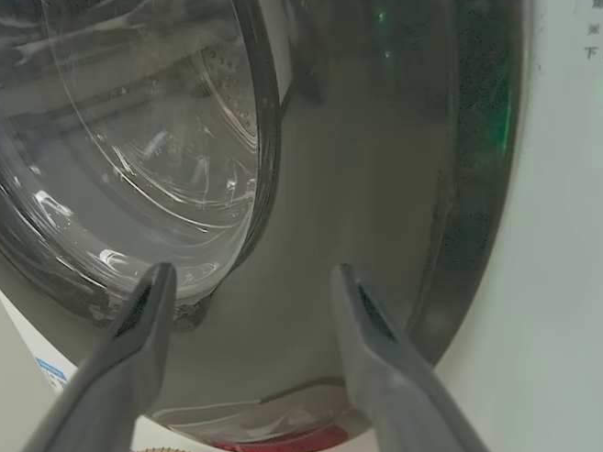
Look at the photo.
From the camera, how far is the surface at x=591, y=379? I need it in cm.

18.7 cm

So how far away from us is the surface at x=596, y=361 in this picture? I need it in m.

0.182 m

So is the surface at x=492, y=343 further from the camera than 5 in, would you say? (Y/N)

Y

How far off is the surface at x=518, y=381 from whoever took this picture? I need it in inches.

8.0 in

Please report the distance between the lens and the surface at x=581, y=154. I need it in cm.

14.9 cm

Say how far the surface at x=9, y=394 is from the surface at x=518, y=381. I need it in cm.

73.7 cm

